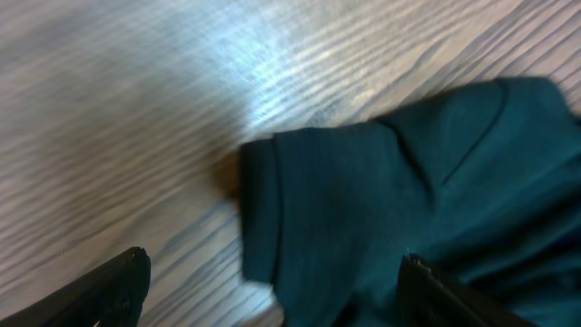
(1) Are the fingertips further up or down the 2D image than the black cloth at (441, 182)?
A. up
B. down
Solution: B
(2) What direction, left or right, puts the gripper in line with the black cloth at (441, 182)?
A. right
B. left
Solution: A
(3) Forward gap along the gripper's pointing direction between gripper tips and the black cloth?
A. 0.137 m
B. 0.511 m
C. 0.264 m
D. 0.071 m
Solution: D
